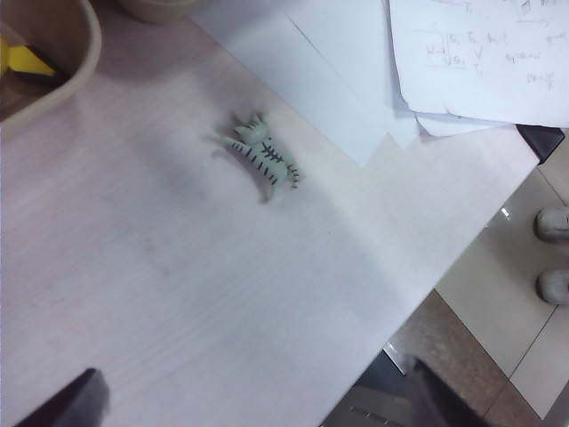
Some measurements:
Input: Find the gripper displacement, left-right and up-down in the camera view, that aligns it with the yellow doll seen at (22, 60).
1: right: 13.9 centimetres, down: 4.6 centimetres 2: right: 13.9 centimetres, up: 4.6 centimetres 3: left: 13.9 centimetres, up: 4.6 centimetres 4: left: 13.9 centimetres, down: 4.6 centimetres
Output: 3
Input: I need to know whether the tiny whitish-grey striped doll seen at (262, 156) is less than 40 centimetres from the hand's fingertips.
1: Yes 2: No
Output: 1
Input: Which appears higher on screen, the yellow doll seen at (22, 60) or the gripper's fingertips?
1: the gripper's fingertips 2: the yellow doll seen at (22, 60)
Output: 2
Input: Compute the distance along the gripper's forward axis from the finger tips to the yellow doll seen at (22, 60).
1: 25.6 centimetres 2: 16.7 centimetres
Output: 2
